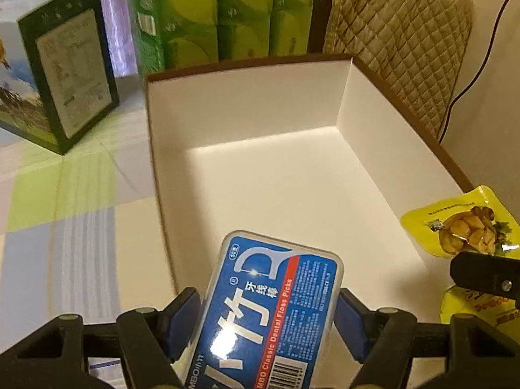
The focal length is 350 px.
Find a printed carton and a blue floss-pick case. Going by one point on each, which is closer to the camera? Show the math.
Printed carton: pixel (38, 64), depth ~ 30.5 cm
Blue floss-pick case: pixel (272, 311), depth ~ 13.4 cm
Compare the depths: 13.4 < 30.5
Closer to the camera: blue floss-pick case
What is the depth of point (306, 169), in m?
0.421
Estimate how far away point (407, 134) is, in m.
0.332
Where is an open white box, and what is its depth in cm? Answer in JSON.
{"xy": [249, 102], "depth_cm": 39.5}
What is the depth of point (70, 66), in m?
0.352
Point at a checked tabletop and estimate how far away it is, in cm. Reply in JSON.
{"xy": [43, 204], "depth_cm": 35.9}
